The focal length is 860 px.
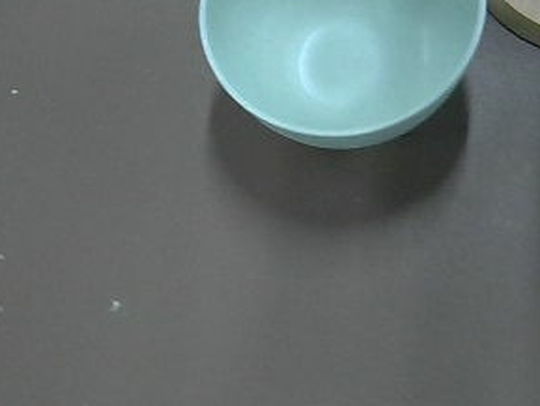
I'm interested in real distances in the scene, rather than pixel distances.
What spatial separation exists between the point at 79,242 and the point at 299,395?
14.2 cm

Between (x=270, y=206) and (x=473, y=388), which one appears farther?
(x=270, y=206)

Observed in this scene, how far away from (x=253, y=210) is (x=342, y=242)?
0.163ft

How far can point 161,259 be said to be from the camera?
1.460 ft

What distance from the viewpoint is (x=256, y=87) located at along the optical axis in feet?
1.424

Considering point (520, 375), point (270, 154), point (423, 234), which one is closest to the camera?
point (520, 375)

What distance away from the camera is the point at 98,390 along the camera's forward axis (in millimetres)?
428

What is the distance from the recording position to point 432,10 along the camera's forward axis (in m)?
0.440

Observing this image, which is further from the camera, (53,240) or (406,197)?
(53,240)

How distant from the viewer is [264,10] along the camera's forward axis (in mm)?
451

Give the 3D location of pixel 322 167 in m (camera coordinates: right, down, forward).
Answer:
(0.027, -0.018, 0.445)

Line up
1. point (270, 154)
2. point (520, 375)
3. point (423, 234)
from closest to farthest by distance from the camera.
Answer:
point (520, 375) < point (423, 234) < point (270, 154)

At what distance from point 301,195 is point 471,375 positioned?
0.408 ft

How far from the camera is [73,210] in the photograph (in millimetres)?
464

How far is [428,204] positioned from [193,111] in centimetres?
13.6

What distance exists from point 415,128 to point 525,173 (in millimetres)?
60

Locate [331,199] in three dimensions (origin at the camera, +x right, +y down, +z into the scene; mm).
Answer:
(31, -2, 438)

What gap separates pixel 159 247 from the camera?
44.7cm

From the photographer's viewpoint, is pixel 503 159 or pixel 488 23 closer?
pixel 503 159

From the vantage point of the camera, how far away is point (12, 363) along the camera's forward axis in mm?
441

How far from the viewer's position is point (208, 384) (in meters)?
0.418

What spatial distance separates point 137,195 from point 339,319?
0.414 ft

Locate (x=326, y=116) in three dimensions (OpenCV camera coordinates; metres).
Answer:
(0.029, -0.043, 0.443)
